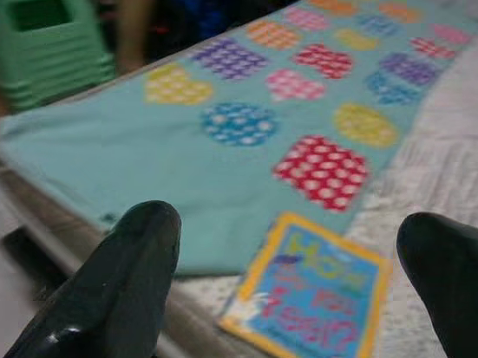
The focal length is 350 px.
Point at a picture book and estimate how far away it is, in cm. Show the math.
Location: (314, 299)
Edges: (251, 265), (376, 331)
Size in the image = √((376 − 251)² + (331 − 265)²) = 141 px
Real size ≈ 16.9 cm
Distance = focal length × real size ÷ size in the image = 350 × 16.9 ÷ 141 = 42.0 cm
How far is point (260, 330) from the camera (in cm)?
39.0
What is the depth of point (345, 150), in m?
0.631
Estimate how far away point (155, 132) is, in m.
0.588
